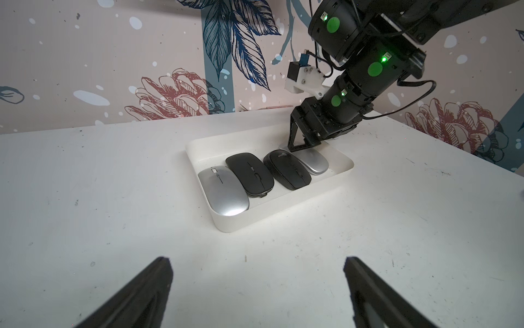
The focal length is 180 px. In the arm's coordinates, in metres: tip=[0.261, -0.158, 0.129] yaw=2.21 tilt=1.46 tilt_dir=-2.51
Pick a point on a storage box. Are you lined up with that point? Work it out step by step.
Storage box: at (283, 210)
Spot straight below the gripper: below the picture
Offset right in the picture ≈ 0.048 m
Offset up in the picture ≈ 0.149 m
Picture right, in the arm's axes = (cos(yaw), sin(yaw)) = (cos(2.21), sin(2.21)) = (-0.597, 0.803)
Picture up, in the arm's axes = (-sin(yaw), cos(yaw)) = (-0.803, -0.597)
Move = offset right × picture right + offset up × picture up = 0.048 × (-0.597, 0.803) + 0.149 × (-0.803, -0.597) = (-0.148, -0.050) m
Target = tip + move = (0.261, -0.158) + (-0.148, -0.050) = (0.113, -0.208) m
Distance to move = √((-0.148)² + (-0.050)²) = 0.156 m
Lined up (within 0.02 m)? 0.156 ≥ 0.02, so no
